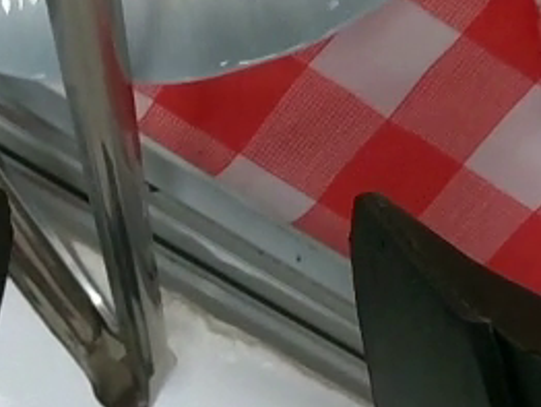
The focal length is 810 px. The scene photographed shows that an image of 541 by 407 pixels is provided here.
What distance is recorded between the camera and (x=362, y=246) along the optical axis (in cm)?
14.0

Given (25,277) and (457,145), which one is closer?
(457,145)

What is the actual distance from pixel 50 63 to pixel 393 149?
0.336ft

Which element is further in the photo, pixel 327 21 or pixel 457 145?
pixel 457 145

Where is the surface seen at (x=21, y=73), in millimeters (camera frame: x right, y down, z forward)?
(-60, -31, 189)

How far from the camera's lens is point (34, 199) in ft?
0.88

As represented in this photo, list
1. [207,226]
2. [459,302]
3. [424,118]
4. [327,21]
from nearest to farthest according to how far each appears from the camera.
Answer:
[459,302] → [327,21] → [424,118] → [207,226]

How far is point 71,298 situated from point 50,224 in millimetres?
27

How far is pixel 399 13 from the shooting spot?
214 millimetres

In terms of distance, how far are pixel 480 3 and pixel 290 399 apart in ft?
0.56

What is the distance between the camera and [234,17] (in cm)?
18.2

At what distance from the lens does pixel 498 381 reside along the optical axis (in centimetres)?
7.7

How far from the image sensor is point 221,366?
0.31 metres

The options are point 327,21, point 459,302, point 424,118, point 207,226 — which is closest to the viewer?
point 459,302

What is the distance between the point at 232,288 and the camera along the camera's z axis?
0.29 meters

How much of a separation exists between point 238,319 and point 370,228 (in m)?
0.17

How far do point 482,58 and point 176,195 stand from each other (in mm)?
101

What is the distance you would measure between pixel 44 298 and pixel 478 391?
0.22 m

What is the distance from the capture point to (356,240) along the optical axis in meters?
0.14

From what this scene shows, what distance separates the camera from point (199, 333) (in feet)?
0.97

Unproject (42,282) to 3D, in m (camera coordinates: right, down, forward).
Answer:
(-0.077, 0.026, 0.273)

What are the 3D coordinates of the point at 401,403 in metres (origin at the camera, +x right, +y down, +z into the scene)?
(0.017, 0.026, 0.114)
